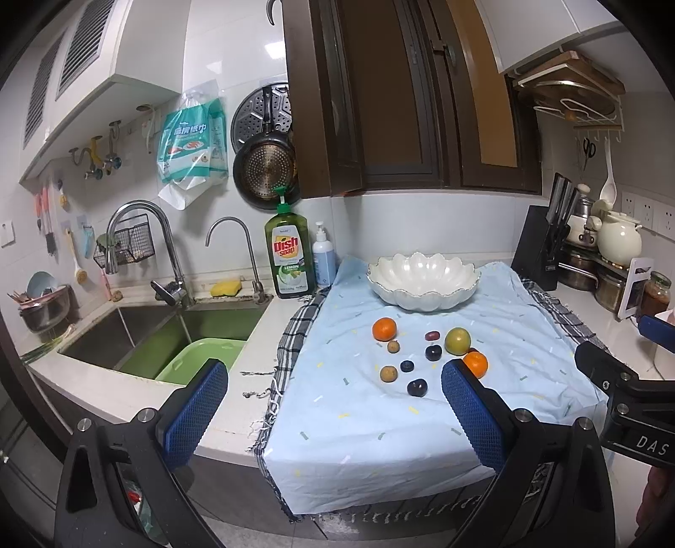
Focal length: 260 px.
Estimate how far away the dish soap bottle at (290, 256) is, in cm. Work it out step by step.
True size ≈ 29.3 cm
Edge pixels: (279, 186), (297, 296)
Apparent size = √((297 - 279)² + (296 - 186)²) = 111 px
Depth = focal length · true size / apparent size = 260 · 29.3 / 111 = 68.6 cm
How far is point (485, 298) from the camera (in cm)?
56.3
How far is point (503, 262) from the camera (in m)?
0.669
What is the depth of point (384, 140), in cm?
74.7
